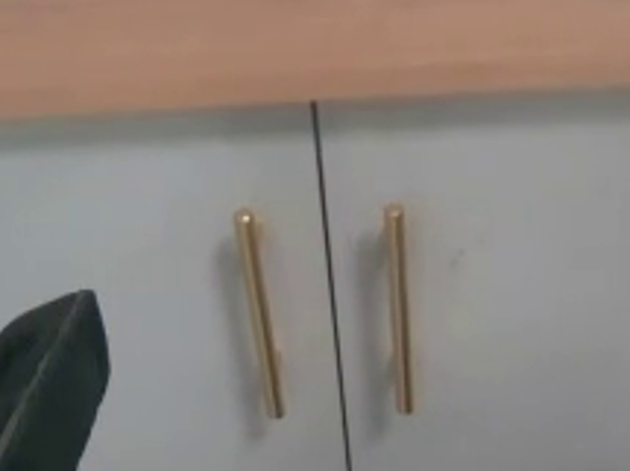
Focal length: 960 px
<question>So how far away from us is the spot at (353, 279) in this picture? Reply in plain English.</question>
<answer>Roughly 51.7 cm from the viewpoint.</answer>
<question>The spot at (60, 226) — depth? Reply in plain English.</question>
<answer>50.1 cm.</answer>
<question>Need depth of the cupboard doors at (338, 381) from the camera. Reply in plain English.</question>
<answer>Approximately 56.0 cm.</answer>
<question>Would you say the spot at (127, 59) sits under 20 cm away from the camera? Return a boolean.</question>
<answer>false</answer>
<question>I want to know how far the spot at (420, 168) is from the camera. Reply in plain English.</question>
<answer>I'd say 47.9 cm.</answer>
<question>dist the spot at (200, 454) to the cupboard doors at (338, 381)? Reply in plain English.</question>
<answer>approx 10.3 cm</answer>
